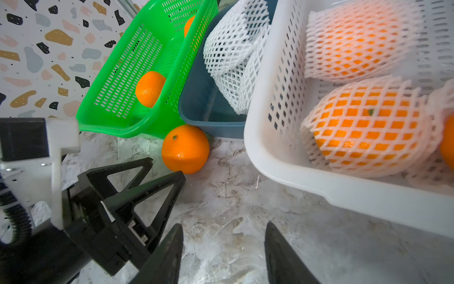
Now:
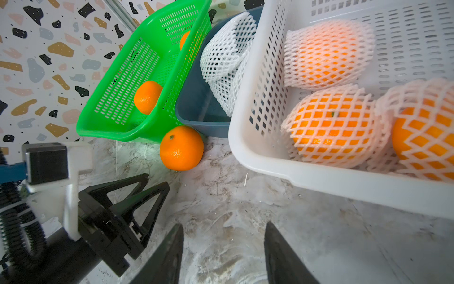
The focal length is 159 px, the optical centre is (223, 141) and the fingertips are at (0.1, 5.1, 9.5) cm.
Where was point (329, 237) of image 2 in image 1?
[356, 252]
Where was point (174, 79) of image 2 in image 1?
[178, 70]
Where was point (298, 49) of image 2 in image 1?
[324, 33]
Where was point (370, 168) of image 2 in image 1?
[410, 176]
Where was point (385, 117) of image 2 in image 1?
[439, 117]
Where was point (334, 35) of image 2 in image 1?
[370, 15]
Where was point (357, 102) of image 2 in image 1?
[404, 98]
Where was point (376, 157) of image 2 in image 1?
[419, 163]
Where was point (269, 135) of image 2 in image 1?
[287, 134]
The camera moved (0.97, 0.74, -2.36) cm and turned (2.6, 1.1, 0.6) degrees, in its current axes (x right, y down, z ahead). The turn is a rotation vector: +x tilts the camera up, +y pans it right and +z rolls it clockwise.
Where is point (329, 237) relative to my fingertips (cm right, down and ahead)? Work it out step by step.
Match in image 1: (356, 252)
Lens distortion: small
Without the rotation = (356, 252) rotated by (-2.6, -1.1, -0.6) degrees = (356, 260)
Disparity in x = 356 - 329 = 27 px
Pixels from centre = 356 - 223 = 133 px
Depth = (focal length * move right - pixels from centre * move ahead) / disparity = (159 * 0.97 - 133 * (-2.36)) / 27 = (154.23 - (-313.88)) / 27 = 468.11 / 27 = 17.3 cm
Right of the camera ≈ 11.6 cm
Down from the camera ≈ 9.8 cm
From the fingertips = (right, down, depth) - fingertips = (11.6, 9.8, 17.3) - (0.1, 5.1, 9.5) = (11.5, 4.7, 7.8) cm
Between the fingers? no
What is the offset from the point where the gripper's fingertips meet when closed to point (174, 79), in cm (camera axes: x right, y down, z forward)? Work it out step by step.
Match in image 1: (178, 70)
Lens distortion: small
Without the rotation = (178, 70) rotated by (-2.6, -1.1, -0.6) degrees = (175, 79)
Disparity in x = 175 - 174 = 1 px, too small to triangulate
Depth by eye ≈ 26.1 cm
Right of the camera ≈ -8.1 cm
Down from the camera ≈ -9.4 cm
From the fingertips = (right, down, depth) - fingertips = (-8.1, -9.4, 26.1) - (0.1, 5.1, 9.5) = (-8.2, -14.5, 16.6) cm
Between the fingers? no
